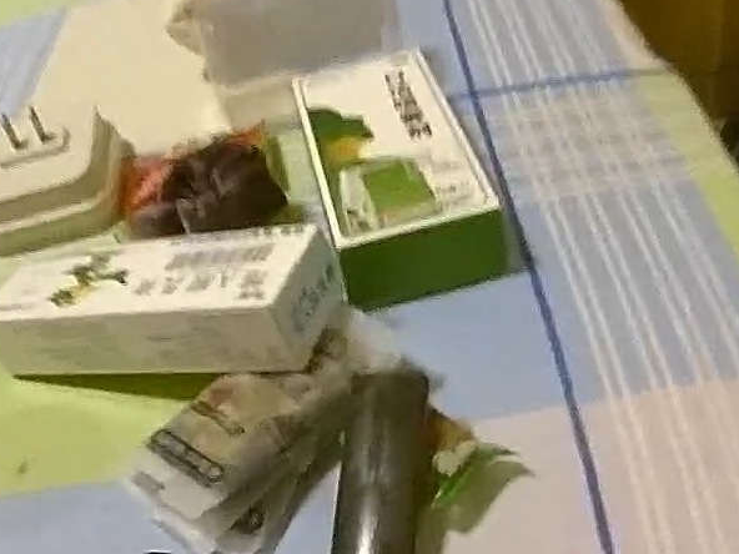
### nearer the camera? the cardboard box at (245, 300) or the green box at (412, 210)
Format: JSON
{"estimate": "cardboard box"}

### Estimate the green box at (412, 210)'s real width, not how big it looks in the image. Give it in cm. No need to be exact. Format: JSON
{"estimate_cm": 6}

